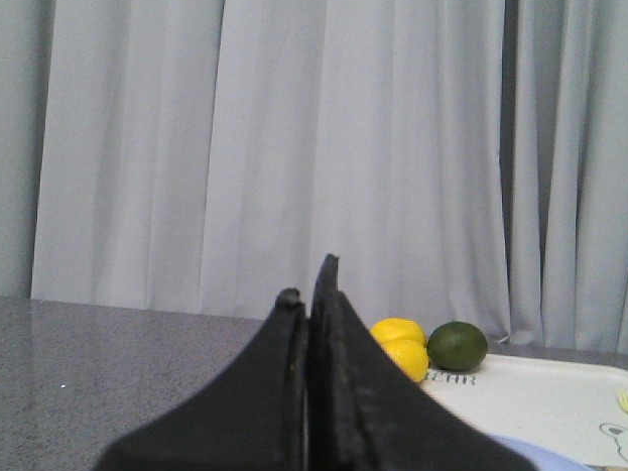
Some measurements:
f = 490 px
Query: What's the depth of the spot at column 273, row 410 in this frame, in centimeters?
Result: 6.8 centimeters
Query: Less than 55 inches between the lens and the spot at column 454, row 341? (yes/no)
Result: yes
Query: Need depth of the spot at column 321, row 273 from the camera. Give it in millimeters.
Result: 133 millimeters
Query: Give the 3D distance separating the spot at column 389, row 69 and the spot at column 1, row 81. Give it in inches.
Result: 24.8 inches
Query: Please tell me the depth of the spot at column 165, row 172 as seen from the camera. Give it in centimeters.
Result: 81.5 centimeters
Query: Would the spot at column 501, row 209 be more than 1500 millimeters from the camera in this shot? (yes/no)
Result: no
